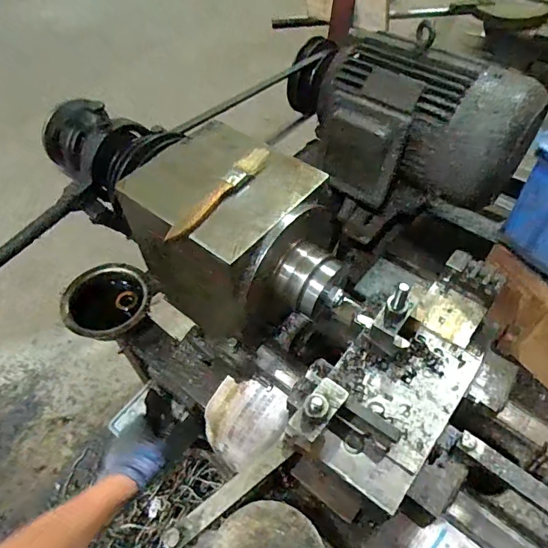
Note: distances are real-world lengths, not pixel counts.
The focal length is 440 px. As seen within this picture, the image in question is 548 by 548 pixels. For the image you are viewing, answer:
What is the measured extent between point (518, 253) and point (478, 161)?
0.444 feet

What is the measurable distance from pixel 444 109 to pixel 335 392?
1.383ft

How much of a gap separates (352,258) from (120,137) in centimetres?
41.0

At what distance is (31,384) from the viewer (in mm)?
1407

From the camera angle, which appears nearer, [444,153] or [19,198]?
[444,153]

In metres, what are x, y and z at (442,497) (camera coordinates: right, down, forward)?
(0.160, 0.212, 0.416)

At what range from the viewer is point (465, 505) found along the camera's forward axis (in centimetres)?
42.9

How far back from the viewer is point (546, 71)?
49.89 inches

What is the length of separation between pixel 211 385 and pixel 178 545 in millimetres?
305

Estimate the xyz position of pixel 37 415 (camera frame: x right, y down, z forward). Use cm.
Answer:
(-73.5, 43.9, 136.5)

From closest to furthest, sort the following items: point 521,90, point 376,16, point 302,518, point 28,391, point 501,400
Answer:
1. point 302,518
2. point 501,400
3. point 521,90
4. point 376,16
5. point 28,391

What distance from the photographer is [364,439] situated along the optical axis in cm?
39.0

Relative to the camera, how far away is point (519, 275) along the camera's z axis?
567mm

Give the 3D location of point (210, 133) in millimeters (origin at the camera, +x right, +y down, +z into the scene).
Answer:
(-75, -167, 520)

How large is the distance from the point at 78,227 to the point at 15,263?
22.3 centimetres

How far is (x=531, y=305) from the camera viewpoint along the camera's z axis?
0.567 meters

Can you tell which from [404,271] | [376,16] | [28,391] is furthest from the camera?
[28,391]

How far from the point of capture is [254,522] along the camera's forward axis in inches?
14.86

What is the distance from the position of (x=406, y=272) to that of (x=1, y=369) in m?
1.319

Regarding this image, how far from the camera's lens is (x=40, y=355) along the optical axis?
1489 mm

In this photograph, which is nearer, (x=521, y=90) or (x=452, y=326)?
(x=452, y=326)

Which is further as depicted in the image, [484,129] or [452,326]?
[484,129]

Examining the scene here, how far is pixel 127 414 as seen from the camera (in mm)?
674
